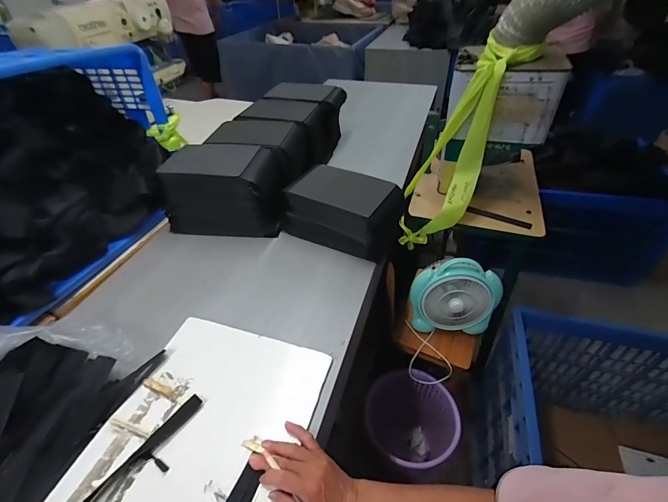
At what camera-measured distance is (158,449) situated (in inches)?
19.35

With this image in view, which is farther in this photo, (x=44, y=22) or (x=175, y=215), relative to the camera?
(x=44, y=22)

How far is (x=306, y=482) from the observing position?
1.430 feet

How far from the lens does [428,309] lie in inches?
36.34

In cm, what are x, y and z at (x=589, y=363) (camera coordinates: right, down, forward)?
(80.5, 35.5, 102.5)

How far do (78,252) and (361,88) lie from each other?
1.302 m

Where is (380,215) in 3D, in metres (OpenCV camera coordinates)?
(0.105, -0.081, 0.737)

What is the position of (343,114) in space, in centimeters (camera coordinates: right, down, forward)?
(4.7, -66.7, 159.5)

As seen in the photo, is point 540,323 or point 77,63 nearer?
point 77,63

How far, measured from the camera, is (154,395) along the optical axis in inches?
21.79

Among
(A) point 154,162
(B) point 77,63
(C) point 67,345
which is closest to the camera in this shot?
(C) point 67,345

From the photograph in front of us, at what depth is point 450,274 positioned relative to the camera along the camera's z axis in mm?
877

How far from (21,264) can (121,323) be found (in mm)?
224

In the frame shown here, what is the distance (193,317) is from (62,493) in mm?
305

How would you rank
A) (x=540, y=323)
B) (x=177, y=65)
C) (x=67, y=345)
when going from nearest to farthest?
(x=67, y=345), (x=540, y=323), (x=177, y=65)

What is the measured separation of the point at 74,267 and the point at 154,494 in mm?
541

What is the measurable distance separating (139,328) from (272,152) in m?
0.502

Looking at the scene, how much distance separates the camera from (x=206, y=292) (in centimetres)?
70.7

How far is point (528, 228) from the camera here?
0.824 metres

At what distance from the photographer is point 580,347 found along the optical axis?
0.969 m

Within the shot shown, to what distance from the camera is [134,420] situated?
0.524m

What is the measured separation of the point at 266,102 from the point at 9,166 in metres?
0.701

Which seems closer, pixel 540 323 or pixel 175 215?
pixel 175 215
